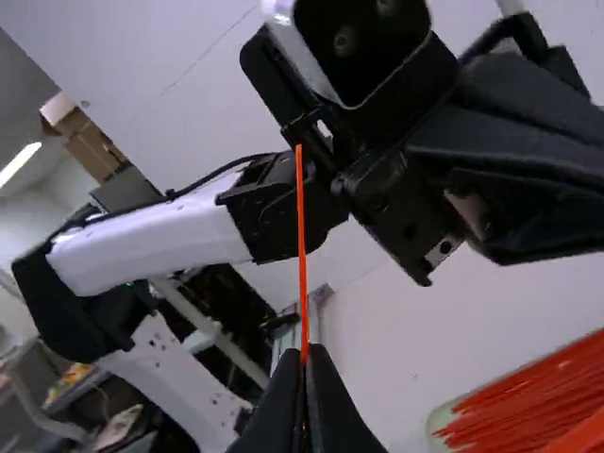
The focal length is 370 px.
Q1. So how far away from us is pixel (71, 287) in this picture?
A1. Approx. 32.0 cm.

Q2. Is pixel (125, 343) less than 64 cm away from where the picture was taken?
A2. Yes.

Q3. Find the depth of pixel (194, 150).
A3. Approx. 78.8 cm.

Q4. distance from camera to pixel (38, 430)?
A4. Approx. 174.3 cm.

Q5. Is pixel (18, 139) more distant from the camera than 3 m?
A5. Yes.

